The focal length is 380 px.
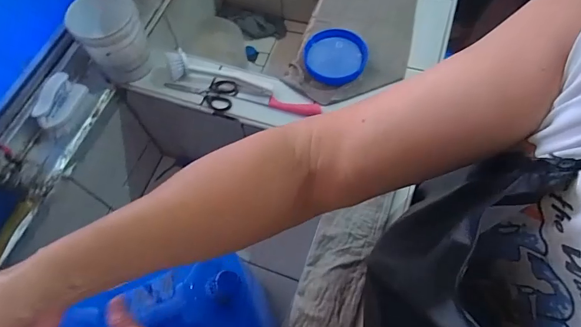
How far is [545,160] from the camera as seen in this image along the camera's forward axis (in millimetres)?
241

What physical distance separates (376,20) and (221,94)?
0.359 m

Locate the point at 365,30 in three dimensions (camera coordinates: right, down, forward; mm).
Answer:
(153, -271, 779)

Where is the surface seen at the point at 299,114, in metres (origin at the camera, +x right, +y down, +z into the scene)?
(0.016, -0.090, 0.701)

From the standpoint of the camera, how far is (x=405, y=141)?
29.0 centimetres

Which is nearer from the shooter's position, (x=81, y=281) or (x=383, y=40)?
(x=81, y=281)

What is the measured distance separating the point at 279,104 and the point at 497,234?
49.7 cm

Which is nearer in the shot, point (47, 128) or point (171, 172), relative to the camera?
point (47, 128)

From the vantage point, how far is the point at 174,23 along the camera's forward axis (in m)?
0.889

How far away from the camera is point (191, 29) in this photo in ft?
2.974

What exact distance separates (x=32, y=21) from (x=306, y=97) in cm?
49.8

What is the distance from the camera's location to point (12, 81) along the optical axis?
0.651 metres

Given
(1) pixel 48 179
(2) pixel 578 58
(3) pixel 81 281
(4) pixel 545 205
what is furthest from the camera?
(1) pixel 48 179

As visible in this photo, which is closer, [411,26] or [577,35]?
[577,35]

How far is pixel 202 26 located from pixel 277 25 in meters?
0.234

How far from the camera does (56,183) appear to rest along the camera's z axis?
0.671 meters

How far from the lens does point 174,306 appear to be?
0.468 m

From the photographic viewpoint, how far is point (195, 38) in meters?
0.919

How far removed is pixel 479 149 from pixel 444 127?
1.15 inches

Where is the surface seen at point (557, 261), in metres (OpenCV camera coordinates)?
(0.161, 0.059, 0.229)

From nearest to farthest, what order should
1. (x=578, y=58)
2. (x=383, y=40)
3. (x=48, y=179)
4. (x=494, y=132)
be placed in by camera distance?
(x=578, y=58) → (x=494, y=132) → (x=48, y=179) → (x=383, y=40)

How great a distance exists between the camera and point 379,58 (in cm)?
74.3
